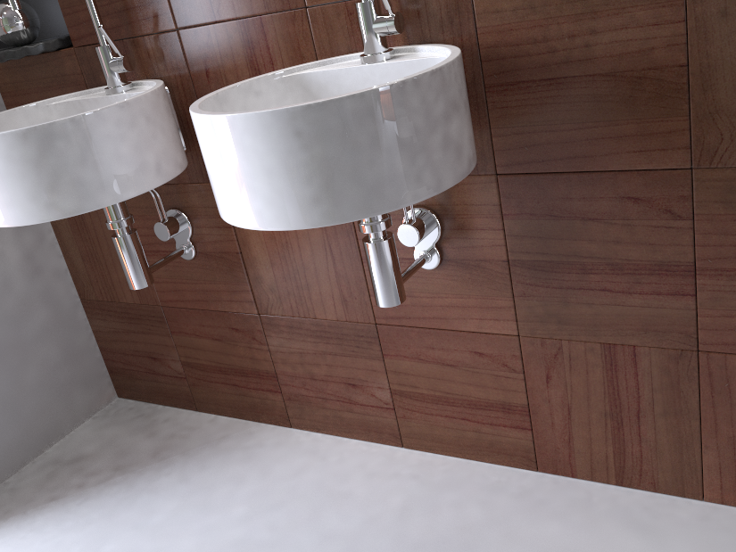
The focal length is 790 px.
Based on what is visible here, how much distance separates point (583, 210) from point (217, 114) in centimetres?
62

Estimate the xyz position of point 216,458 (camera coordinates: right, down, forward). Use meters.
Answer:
(-0.36, 0.44, 1.88)

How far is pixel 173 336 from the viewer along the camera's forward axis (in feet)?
6.62

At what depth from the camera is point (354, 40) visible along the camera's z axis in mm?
1385

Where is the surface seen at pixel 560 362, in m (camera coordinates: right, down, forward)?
(0.36, 0.16, 1.46)

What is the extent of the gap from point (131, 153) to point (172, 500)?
79 centimetres

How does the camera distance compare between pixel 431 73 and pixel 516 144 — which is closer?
pixel 431 73

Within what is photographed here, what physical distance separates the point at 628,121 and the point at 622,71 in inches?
3.0

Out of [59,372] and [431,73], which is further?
[59,372]

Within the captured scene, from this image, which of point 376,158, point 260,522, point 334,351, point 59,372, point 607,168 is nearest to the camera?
point 376,158

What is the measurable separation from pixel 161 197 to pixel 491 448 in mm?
917

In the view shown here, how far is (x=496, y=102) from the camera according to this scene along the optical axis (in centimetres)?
130

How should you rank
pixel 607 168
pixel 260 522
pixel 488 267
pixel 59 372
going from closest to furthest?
pixel 607 168
pixel 488 267
pixel 260 522
pixel 59 372

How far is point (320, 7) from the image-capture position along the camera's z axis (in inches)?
54.8

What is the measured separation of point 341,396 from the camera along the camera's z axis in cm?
180

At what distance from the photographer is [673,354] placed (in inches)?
52.6

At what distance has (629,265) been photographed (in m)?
1.31

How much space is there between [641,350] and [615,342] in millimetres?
46

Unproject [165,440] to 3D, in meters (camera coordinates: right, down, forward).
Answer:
(-0.51, 0.42, 2.01)

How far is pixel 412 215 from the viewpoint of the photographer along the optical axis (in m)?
1.43

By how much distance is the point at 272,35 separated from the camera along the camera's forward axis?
1.47 meters

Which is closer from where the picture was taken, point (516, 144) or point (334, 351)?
point (516, 144)

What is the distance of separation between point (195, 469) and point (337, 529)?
46 centimetres
